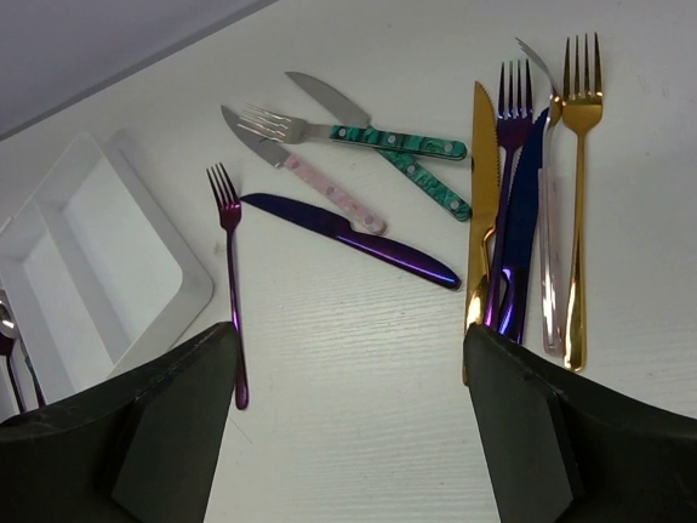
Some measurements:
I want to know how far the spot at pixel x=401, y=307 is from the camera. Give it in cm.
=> 32.8 centimeters
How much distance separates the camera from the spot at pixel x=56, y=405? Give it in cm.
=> 8.4 centimeters
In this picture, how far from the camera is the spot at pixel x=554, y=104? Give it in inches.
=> 12.2 inches
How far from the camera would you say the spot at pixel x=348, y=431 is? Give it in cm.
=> 32.0 centimeters
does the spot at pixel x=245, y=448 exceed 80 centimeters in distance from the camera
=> no
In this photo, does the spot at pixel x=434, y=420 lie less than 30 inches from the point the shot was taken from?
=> yes
